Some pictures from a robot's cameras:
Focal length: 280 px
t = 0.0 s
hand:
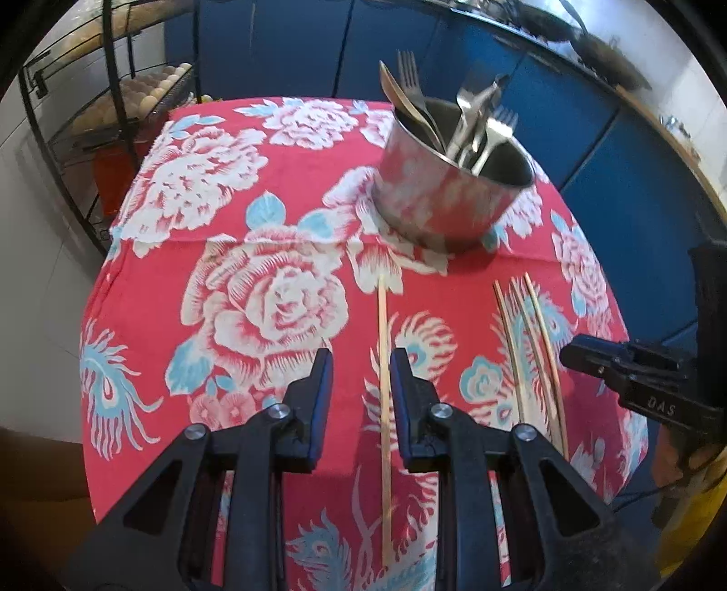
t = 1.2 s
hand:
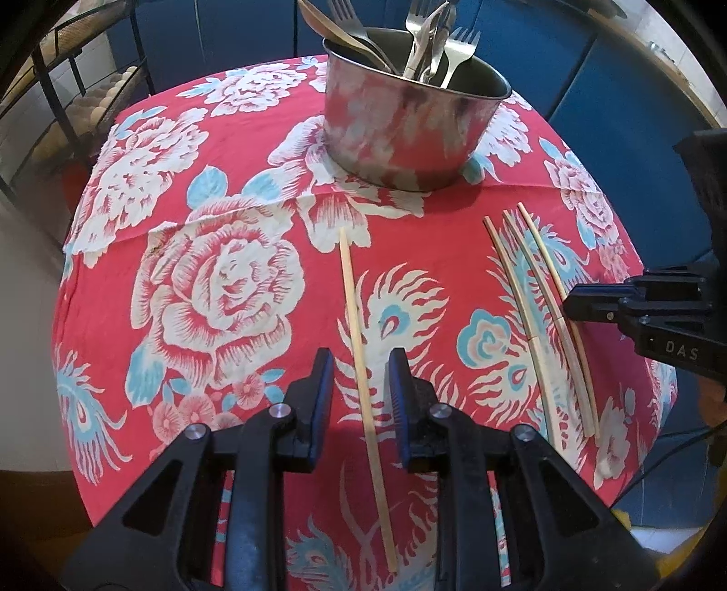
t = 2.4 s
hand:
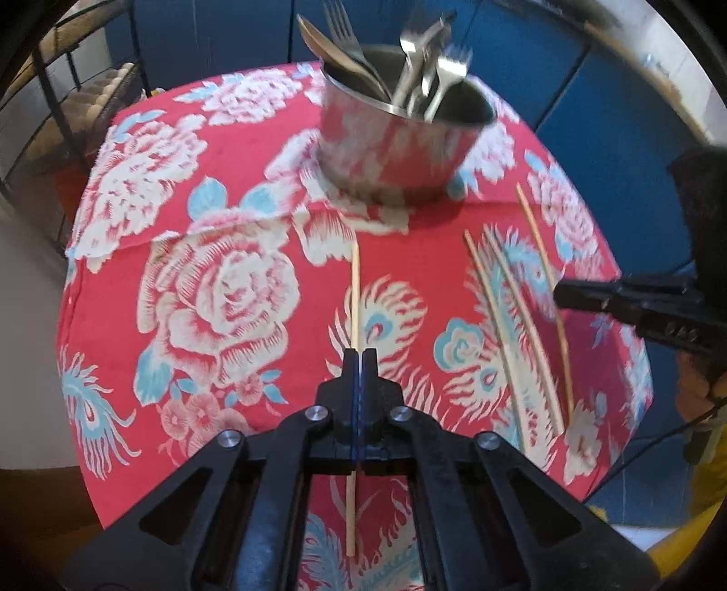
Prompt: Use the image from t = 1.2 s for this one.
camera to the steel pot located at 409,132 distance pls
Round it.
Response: about 0.13 metres

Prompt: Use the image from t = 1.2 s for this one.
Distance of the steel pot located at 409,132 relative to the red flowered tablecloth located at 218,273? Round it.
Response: about 0.13 metres

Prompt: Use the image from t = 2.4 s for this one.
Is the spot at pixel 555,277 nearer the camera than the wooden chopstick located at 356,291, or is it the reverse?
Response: the wooden chopstick located at 356,291

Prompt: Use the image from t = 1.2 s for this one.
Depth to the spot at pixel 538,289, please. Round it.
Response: about 0.16 metres

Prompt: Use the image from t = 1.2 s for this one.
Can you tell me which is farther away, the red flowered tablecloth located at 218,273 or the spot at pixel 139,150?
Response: the spot at pixel 139,150

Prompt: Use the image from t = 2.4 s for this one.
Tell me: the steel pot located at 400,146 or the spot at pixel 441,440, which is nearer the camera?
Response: the spot at pixel 441,440

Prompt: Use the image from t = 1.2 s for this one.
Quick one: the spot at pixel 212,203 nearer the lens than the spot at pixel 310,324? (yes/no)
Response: no

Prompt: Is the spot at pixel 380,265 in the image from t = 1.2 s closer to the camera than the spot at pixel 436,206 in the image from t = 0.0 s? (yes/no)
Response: yes

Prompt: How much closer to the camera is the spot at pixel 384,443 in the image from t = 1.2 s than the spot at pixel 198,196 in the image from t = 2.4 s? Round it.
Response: 0.06 metres

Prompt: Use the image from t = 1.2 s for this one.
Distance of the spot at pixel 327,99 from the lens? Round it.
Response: about 0.15 metres

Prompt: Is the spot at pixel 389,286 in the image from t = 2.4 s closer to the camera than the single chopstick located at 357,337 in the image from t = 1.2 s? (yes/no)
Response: no

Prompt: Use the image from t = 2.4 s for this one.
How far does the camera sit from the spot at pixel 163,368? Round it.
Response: about 0.13 metres

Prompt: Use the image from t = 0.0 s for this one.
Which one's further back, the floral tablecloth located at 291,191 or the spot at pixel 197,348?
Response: the floral tablecloth located at 291,191

